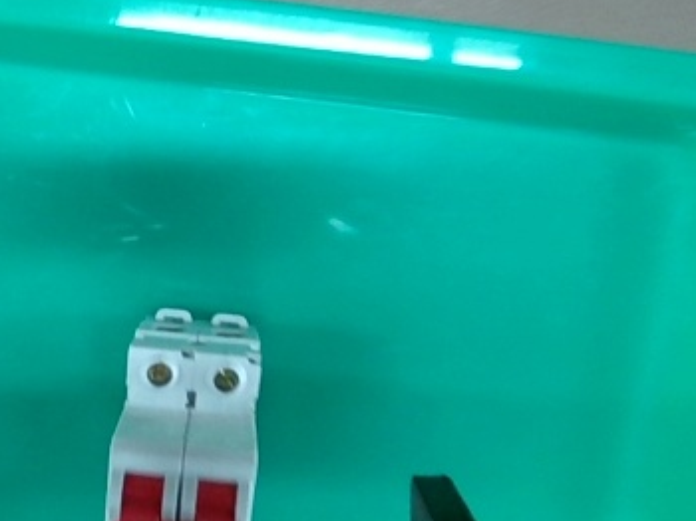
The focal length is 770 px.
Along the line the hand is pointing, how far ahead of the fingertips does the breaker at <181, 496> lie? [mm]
20
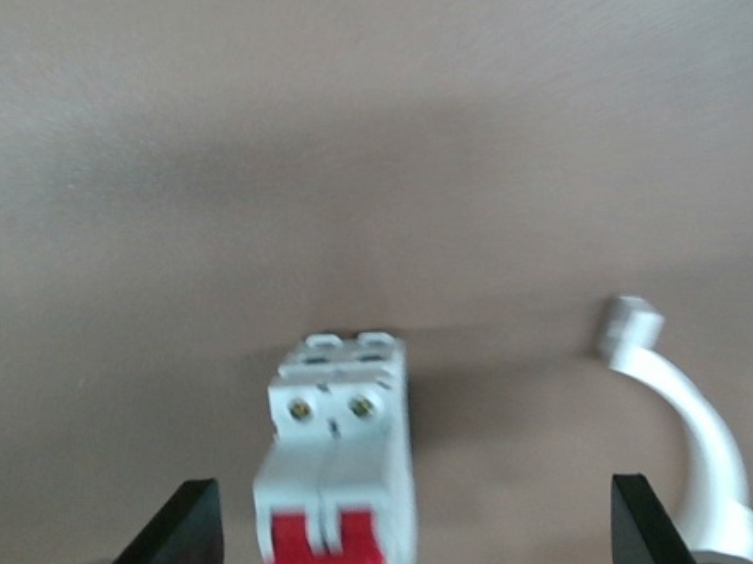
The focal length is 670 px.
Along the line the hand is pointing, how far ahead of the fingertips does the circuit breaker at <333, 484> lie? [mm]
7
